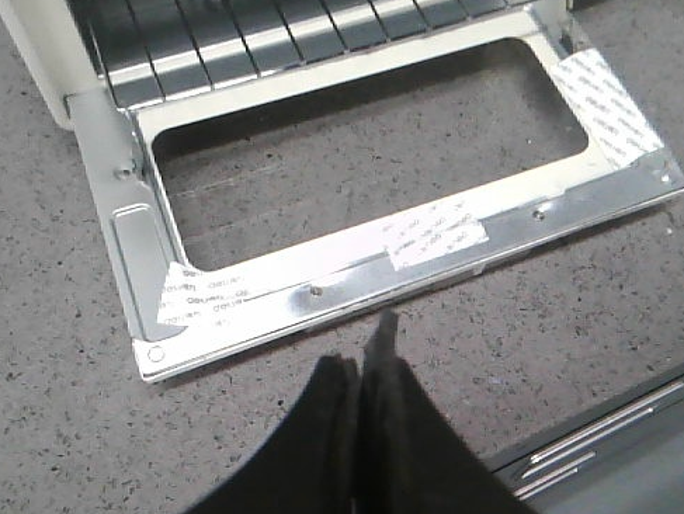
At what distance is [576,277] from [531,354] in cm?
5.3

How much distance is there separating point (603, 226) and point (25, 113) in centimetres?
33.9

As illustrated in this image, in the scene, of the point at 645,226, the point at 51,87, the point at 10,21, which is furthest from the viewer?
the point at 645,226

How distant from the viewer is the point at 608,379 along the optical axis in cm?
33.4

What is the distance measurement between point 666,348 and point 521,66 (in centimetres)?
19.9

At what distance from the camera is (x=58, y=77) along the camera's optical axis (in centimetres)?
35.1

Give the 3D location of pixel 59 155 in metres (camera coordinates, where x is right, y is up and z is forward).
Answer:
(-0.160, 0.058, 0.399)

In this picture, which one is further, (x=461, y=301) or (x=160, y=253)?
(x=461, y=301)

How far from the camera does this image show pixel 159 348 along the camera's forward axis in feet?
0.998

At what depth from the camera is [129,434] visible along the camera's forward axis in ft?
1.051

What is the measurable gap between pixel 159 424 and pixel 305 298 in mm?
89

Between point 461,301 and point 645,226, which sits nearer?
point 461,301

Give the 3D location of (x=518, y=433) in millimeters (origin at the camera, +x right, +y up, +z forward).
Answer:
(83, -83, 322)

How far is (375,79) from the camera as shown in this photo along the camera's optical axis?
431 mm

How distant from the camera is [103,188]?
34.1 cm

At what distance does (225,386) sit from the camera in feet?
1.089

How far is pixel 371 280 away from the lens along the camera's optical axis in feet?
1.061

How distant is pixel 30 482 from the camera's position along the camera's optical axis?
0.310 m

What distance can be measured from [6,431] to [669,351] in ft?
1.043

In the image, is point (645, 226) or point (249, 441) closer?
point (249, 441)

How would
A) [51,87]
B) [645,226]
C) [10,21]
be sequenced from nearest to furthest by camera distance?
[10,21], [51,87], [645,226]

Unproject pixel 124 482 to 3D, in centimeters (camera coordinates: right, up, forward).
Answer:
(-9.5, -9.9, 31.0)

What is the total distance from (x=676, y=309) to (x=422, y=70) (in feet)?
0.679
